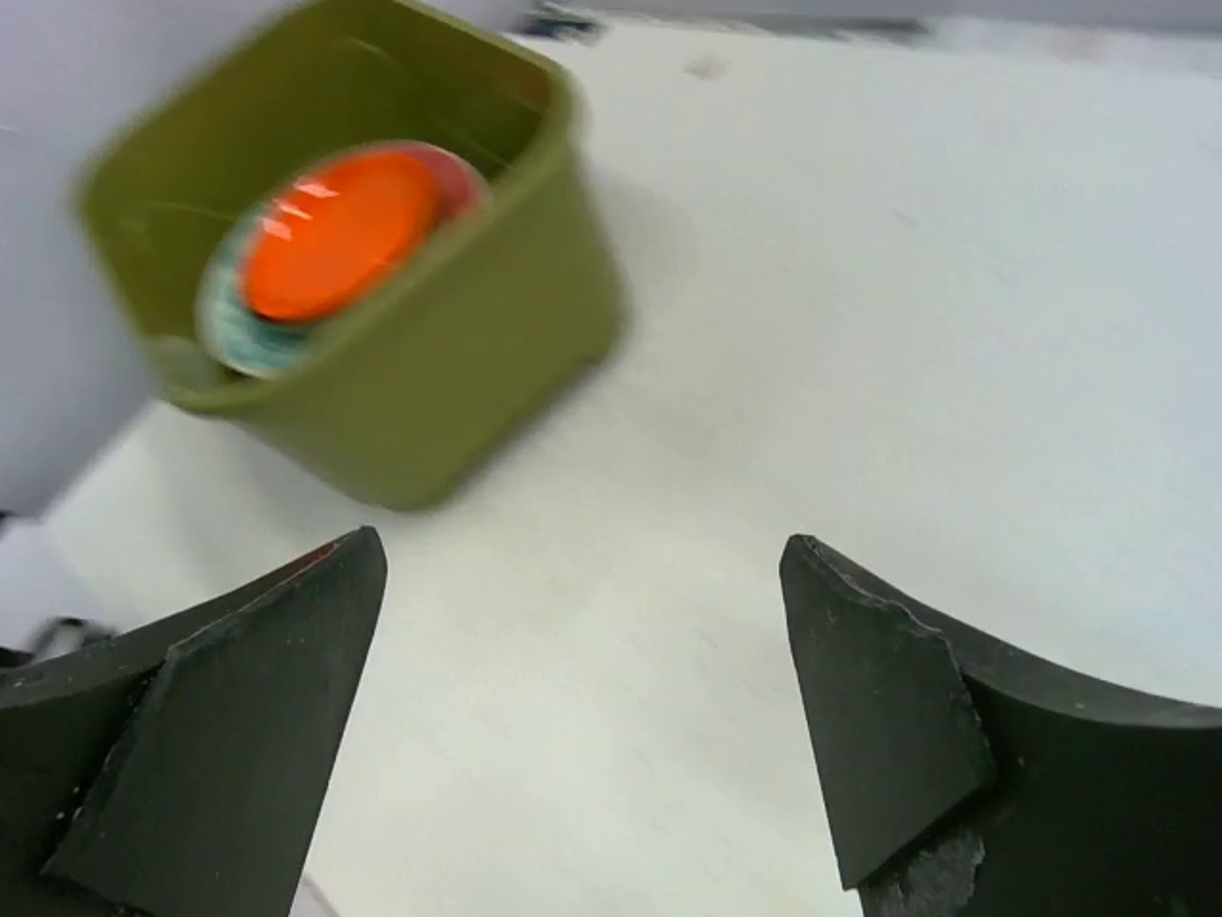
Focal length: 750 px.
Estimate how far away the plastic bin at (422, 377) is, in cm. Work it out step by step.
Actual span ≈ 25.3 cm
Edges: (170, 400), (574, 97)
Apparent span = √((574 − 170)² + (400 − 97)²) = 505 px
Depth = focal length × actual span / apparent span = 750 × 25.3 / 505 = 37.6 cm
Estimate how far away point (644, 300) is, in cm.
51.9
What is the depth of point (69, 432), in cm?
66.7
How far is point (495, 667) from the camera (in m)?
0.42
